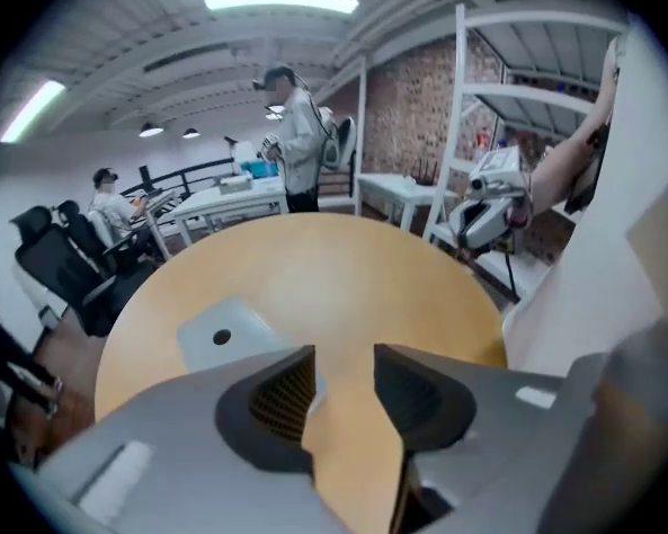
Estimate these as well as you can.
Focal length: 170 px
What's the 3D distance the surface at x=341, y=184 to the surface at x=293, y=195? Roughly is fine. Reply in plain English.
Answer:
The vector from the surface at x=341, y=184 to the surface at x=293, y=195 has a length of 2.28 m.
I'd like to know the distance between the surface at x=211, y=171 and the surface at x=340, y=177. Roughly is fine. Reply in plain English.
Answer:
Going straight from the surface at x=211, y=171 to the surface at x=340, y=177 covers 2.49 m.
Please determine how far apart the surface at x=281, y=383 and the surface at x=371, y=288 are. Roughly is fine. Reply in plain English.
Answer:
The surface at x=281, y=383 and the surface at x=371, y=288 sit about 0.32 m from each other.
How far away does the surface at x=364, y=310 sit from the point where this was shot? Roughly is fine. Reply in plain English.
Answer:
The distance from the camera to the surface at x=364, y=310 is 0.33 m.
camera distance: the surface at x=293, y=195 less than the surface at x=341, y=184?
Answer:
yep
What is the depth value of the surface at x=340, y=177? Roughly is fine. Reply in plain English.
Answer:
Seen from the camera, the surface at x=340, y=177 lies at a depth of 2.96 m.
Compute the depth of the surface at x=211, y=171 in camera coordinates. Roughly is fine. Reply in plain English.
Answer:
The distance between the lens and the surface at x=211, y=171 is 2.60 m.
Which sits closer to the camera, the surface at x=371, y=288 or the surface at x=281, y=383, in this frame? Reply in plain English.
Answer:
Measured from the camera, the closer of the surface at x=371, y=288 and the surface at x=281, y=383 is the surface at x=281, y=383.
